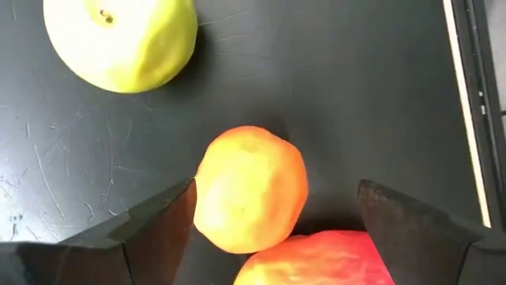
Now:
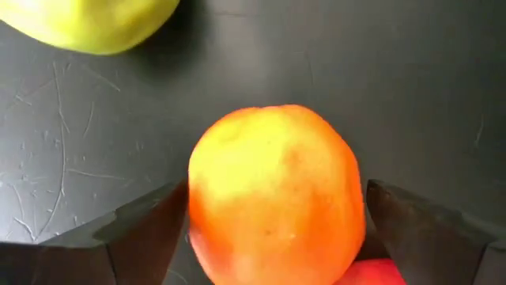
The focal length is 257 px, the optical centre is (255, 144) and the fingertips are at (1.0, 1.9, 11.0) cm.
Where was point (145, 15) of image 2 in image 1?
[172, 71]
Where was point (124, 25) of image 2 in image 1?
[158, 79]
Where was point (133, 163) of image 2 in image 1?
[159, 161]
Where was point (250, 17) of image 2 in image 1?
[253, 56]
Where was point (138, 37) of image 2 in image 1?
[166, 80]
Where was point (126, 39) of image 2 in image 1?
[158, 83]
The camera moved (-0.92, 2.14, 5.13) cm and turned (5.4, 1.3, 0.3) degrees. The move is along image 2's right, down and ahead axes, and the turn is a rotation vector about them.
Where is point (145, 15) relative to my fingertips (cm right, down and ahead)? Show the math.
Match in image 1: (172, 71)
Lens distortion: small
With the camera's turn undone = (172, 71) rotated by (-5.4, -1.3, -0.3) degrees = (167, 97)
Parallax in y = 97 − 15 = 82 px
Pixels from centre = 97 − 144 = -47 px
Depth = (focal length × move down − pixels from centre × move ahead) ÷ parallax = (257 × 2.14 − (-47) × 5.13) ÷ 82 = (549.98 − (-241.11)) ÷ 82 = 791.09 ÷ 82 = 9.6 cm
Right of the camera = (x − centre x) × depth ÷ focal length = (145 − 255) × 9.6 ÷ 257 = -4.1 cm
Down from the camera = (y − centre y) × depth ÷ focal length = (15 − 144) × 9.6 ÷ 257 = -4.8 cm
Offset = (right, down, depth) − fingertips = (-4.1, -4.8, 9.6) − (1.0, 1.9, 11.0) = (-5.1, -6.7, -1.4) cm
Between the fingers? no
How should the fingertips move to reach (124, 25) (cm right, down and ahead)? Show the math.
Match in image 1: (158, 79)
Lens distortion: small
With the camera's turn undone = (158, 79) rotated by (-5.4, -1.3, -0.3) degrees = (153, 104)
Parallax in y = 104 − 25 = 79 px
Pixels from centre = 104 − 144 = -40 px
Depth = (focal length × move down − pixels from centre × move ahead) ÷ parallax = (257 × 2.14 − (-40) × 5.13) ÷ 79 = (549.98 − (-205.2)) ÷ 79 = 755.18 ÷ 79 = 9.6 cm
Right of the camera = (x − centre x) × depth ÷ focal length = (124 − 255) × 9.6 ÷ 257 = -4.9 cm
Down from the camera = (y − centre y) × depth ÷ focal length = (25 − 144) × 9.6 ÷ 257 = -4.4 cm
Offset = (right, down, depth) − fingertips = (-4.9, -4.4, 9.6) − (1.0, 1.9, 11.0) = (-5.9, -6.3, -1.4) cm
Between the fingers? no
